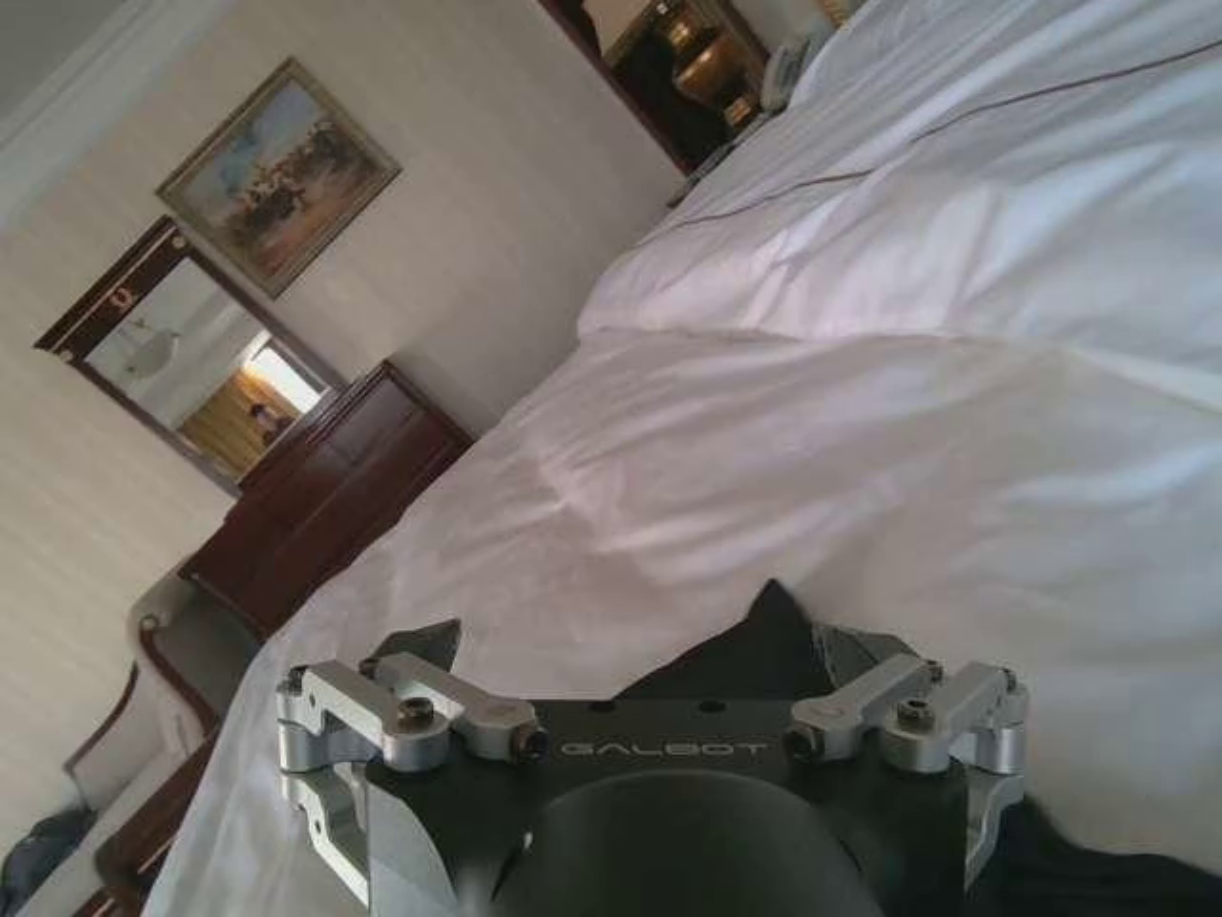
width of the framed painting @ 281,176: 802 mm
